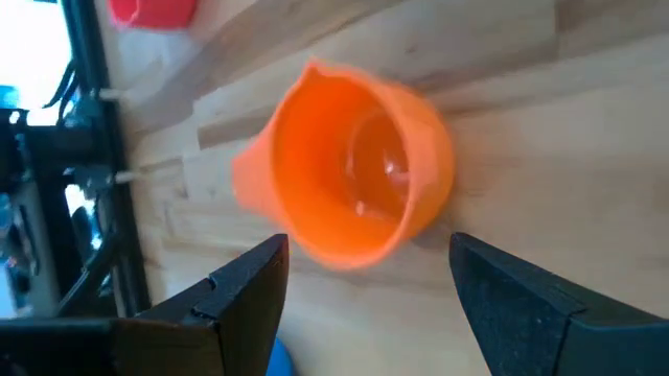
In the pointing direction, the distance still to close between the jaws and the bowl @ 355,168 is 8.1 centimeters.
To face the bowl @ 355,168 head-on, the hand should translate 0.2 centimeters left and 0.1 centimeters up.
